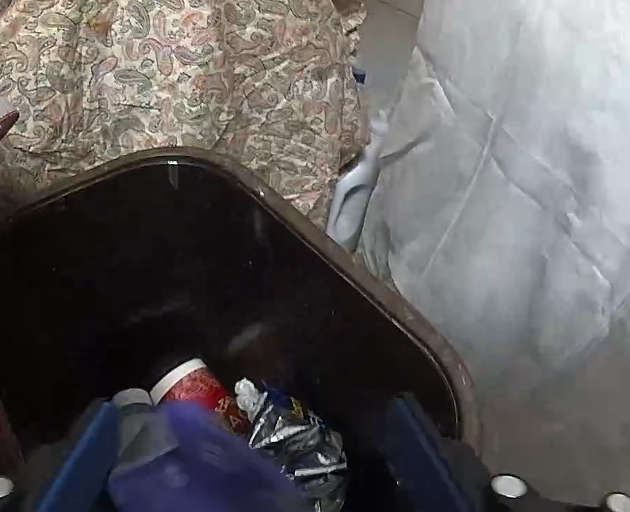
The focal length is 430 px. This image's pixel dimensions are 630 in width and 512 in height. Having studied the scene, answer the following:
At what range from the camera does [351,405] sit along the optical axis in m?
0.287

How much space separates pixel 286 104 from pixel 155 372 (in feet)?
1.309

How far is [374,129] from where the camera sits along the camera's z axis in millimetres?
726

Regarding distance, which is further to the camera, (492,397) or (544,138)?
(492,397)

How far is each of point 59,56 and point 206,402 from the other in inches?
16.81

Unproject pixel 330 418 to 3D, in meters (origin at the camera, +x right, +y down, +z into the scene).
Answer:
(0.014, 0.126, 0.318)

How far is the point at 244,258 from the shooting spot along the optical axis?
31.7 cm

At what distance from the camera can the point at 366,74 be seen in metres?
0.893

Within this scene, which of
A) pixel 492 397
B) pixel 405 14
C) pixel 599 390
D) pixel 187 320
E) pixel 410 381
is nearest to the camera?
pixel 410 381

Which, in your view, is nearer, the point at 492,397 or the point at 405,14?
the point at 492,397

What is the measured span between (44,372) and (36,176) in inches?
12.36

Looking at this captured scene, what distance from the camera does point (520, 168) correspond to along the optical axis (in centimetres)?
29.3

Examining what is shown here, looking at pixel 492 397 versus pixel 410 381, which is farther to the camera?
pixel 492 397

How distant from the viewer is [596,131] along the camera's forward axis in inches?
9.30

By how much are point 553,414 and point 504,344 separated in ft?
0.248

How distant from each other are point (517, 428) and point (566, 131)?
0.252m

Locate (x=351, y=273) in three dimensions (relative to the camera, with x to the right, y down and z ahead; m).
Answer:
(0.021, 0.010, 0.244)

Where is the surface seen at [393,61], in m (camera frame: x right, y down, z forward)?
(0.170, -0.399, 0.812)

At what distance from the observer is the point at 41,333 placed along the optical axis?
0.282m

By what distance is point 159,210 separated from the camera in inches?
12.48

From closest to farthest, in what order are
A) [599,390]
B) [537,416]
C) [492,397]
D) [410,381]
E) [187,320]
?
[410,381]
[599,390]
[537,416]
[492,397]
[187,320]

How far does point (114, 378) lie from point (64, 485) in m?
0.367

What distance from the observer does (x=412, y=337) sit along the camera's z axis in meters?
0.218
